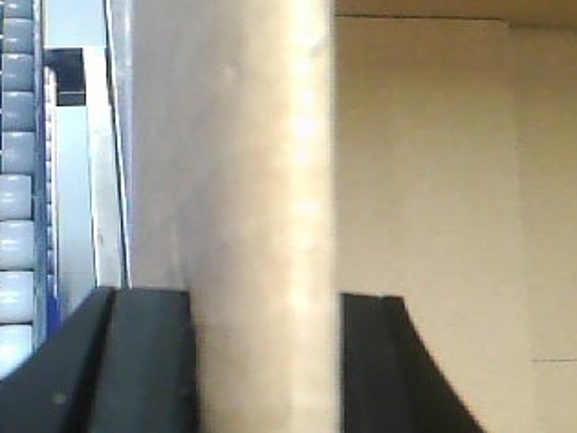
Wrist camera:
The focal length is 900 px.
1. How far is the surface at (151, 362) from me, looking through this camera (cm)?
Approximately 9.9 cm
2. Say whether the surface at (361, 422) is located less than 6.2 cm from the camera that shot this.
Nope
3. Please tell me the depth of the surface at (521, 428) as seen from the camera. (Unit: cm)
Approximately 34.5 cm
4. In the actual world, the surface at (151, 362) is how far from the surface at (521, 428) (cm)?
Approximately 27.1 cm
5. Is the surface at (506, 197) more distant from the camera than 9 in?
Yep
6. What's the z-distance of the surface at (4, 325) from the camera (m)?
Approximately 0.522 m
